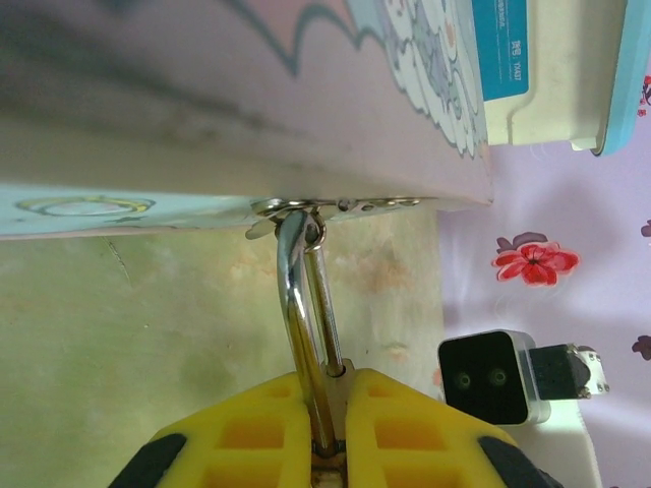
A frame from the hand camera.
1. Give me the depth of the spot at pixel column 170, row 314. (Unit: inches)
Roughly 4.4in.
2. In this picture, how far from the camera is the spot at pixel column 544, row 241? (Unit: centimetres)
About 62.0cm from the camera.
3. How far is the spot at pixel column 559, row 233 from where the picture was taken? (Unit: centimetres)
Maybe 61.4cm.
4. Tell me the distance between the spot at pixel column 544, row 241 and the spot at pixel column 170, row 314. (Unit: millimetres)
I'd say 638mm.
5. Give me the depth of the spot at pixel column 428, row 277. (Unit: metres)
I'd say 0.500m.
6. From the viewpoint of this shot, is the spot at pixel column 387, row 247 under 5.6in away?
nope
